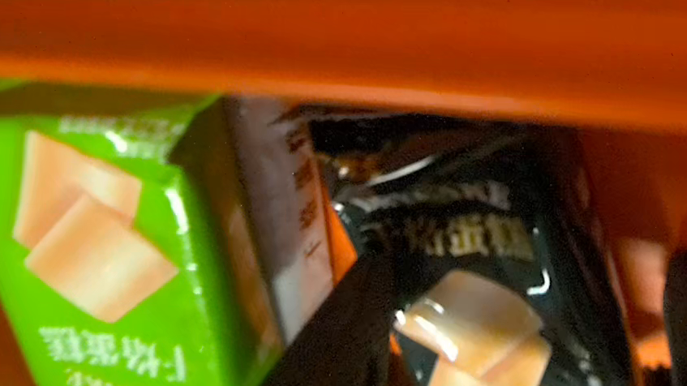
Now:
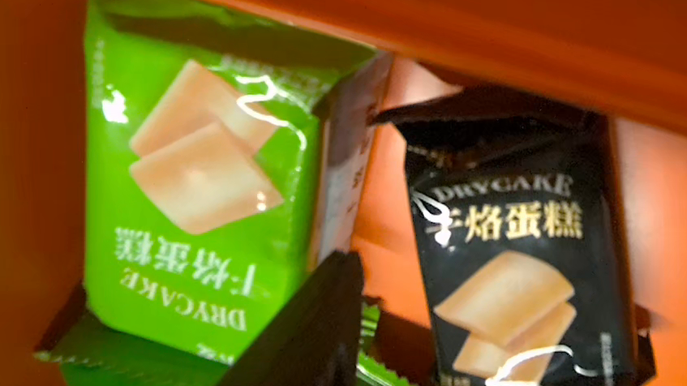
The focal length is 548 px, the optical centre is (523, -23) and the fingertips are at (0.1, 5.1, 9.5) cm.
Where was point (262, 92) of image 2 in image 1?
[112, 151]
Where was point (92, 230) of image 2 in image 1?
[19, 334]
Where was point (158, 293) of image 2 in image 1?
out of view
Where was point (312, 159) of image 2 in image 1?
[199, 213]
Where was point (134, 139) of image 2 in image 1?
[16, 230]
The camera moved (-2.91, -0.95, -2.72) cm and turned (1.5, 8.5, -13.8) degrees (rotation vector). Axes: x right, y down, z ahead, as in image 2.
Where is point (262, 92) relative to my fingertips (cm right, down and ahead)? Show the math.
Same point in image 1: (112, 151)
Lens distortion: small
Corrected for the turn = (112, 151) rotated by (-1.5, -8.5, 13.8) degrees = (-74, 63)
Parallax in x = -74 − 262 = -336 px
Pixels from centre = -74 − 523 = -597 px
Depth = (focal length × move right − pixels from centre × move ahead) ÷ parallax = (548 × (-2.91) − (-597) × (-2.72)) ÷ (-336) = (-1594.68 − 1623.84) ÷ (-336) = -3218.52 ÷ (-336) = 9.6 cm
Right of the camera = (x − centre x) × depth ÷ focal length = (262 − 523) × 9.6 ÷ 548 = -4.6 cm
Down from the camera = (y − centre y) × depth ÷ focal length = (92 − (-23)) × 9.6 ÷ 548 = 2.0 cm
From the fingertips = (right, down, depth) − fingertips = (-4.6, 2.0, 9.6) − (0.1, 5.1, 9.5) = (-4.7, -3.1, 0.1) cm
Is that point where the fingertips would close? no
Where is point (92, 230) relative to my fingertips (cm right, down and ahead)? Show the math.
Same point in image 1: (19, 334)
Lens distortion: small
Corrected for the turn = (19, 334) rotated by (-1.5, -8.5, 13.8) degrees = (-261, 255)
Parallax in x = -261 − 92 = -353 px
Pixels from centre = -261 − 523 = -784 px
Depth = (focal length × move right − pixels from centre × move ahead) ÷ parallax = (548 × (-2.91) − (-784) × (-2.72)) ÷ (-353) = (-1594.68 − 2132.48) ÷ (-353) = -3727.16 ÷ (-353) = 10.6 cm
Right of the camera ≈ -8.4 cm
Down from the camera ≈ 4.5 cm
From the fingertips = (right, down, depth) − fingertips = (-8.4, 4.5, 10.6) − (0.1, 5.1, 9.5) = (-8.5, -0.6, 1.1) cm
Is that point where the fingertips would close? no
